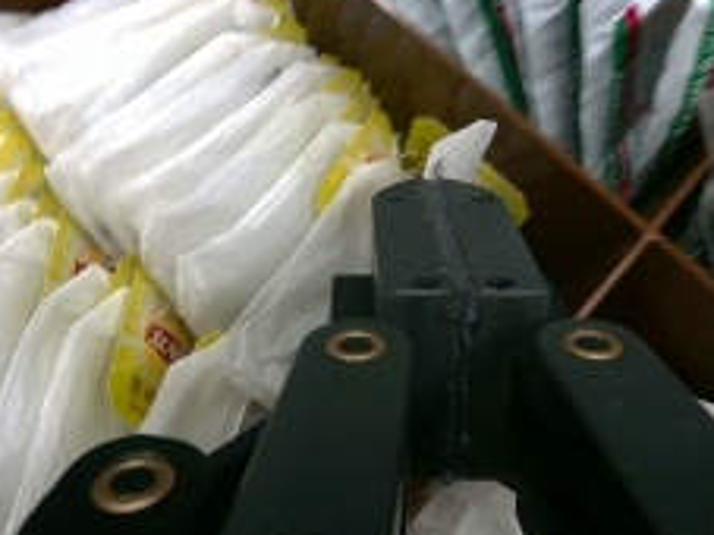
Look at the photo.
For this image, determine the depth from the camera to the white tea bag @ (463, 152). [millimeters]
131 millimeters
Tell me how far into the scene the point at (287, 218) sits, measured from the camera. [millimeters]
130 millimeters
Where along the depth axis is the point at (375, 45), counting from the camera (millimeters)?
140 millimeters
